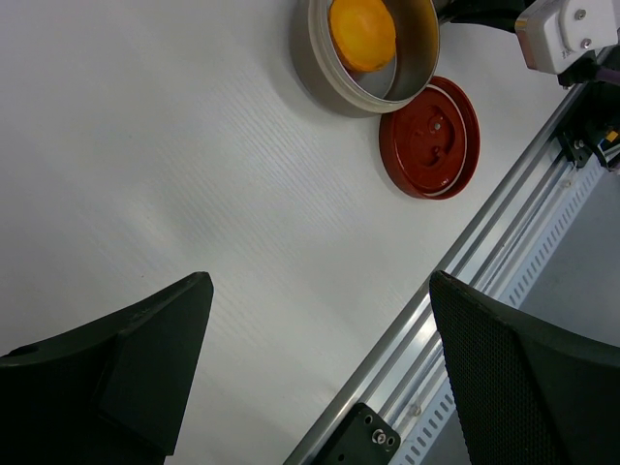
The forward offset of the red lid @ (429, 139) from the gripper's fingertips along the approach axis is 22.8 centimetres.
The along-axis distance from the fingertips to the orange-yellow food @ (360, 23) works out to 23.3 centimetres.
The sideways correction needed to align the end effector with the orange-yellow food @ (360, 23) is 3.3 centimetres right.
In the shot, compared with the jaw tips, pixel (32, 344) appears lower.
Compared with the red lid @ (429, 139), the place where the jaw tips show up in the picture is lower.
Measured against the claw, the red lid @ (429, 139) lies right.
